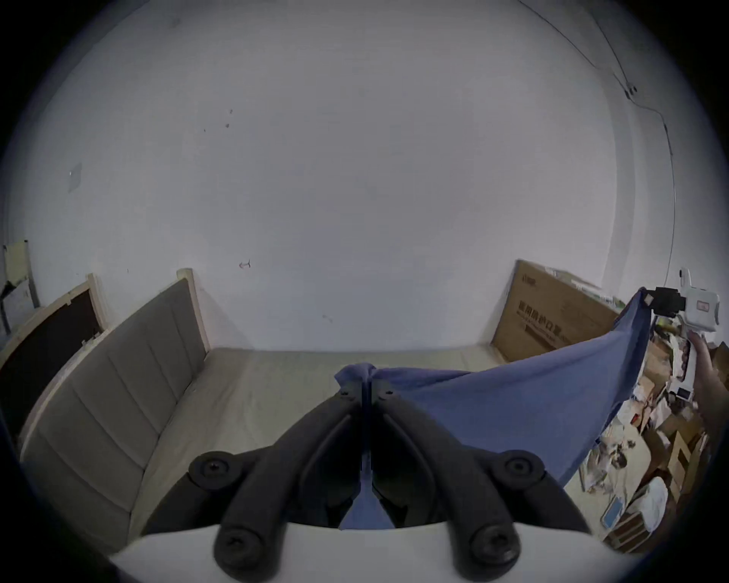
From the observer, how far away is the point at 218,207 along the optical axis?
0.650m

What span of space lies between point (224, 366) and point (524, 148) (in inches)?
66.43

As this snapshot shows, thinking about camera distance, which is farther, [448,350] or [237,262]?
[448,350]

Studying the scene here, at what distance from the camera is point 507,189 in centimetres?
77.7

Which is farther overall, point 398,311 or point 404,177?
point 398,311

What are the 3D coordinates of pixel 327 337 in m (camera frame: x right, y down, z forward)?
(-0.165, 0.202, 0.935)

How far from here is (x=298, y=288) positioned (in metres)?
0.830

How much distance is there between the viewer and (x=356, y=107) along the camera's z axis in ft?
1.928

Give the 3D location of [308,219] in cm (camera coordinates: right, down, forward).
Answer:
(-20.2, -26.3, 73.5)

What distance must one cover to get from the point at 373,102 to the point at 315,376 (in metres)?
1.069

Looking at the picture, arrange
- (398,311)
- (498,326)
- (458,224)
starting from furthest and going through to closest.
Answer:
(498,326) > (398,311) > (458,224)

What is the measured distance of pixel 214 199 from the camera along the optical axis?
634mm

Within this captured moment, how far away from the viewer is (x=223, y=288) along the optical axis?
0.776 m

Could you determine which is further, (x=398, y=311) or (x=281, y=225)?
(x=398, y=311)

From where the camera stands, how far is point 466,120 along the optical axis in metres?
0.636

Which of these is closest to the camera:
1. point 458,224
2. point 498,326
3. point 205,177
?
point 205,177

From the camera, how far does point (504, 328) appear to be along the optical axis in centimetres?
101.4

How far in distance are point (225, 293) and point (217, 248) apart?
0.193 m

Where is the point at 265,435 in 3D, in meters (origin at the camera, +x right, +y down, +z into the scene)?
(-0.300, 0.435, 0.517)

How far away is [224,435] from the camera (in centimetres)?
47.7

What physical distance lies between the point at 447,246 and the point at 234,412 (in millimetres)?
1027

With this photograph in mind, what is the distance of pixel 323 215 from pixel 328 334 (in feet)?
1.646

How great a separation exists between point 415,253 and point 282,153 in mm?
638
